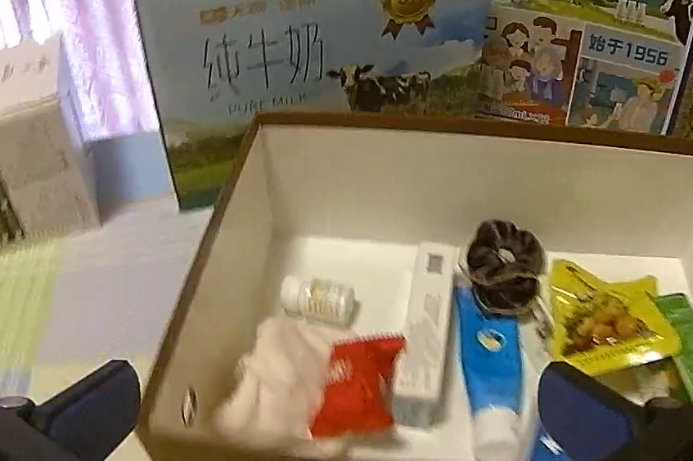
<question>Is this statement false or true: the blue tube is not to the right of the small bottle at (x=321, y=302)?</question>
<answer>False.</answer>
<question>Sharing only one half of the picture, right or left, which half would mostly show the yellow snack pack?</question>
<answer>Right.</answer>
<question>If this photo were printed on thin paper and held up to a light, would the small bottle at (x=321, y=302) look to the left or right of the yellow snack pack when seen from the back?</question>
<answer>Right.</answer>
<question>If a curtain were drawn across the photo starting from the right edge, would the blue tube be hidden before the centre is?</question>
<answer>Yes.</answer>
